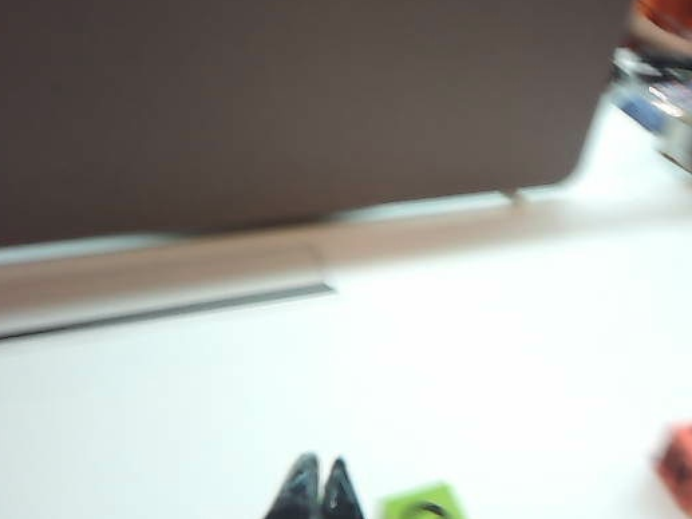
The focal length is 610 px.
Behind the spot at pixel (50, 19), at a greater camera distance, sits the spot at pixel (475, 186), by 0.27 m.
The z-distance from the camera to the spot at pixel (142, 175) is 0.70 m.
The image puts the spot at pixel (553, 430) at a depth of 0.55 m.
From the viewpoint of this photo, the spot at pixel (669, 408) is 0.57 m away.
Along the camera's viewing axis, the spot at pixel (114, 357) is 0.61 m out.
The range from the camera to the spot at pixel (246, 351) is 0.62 m.
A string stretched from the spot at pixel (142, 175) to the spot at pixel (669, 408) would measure 0.60 m.
